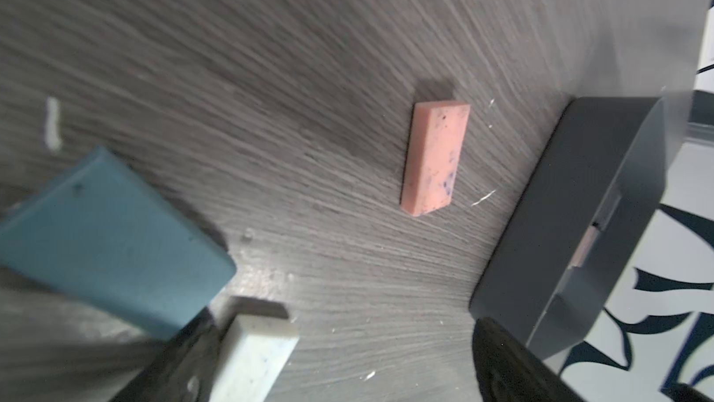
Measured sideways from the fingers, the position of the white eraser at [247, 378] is 3.2cm to the left.
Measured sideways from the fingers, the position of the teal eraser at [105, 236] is 5.0cm to the left.
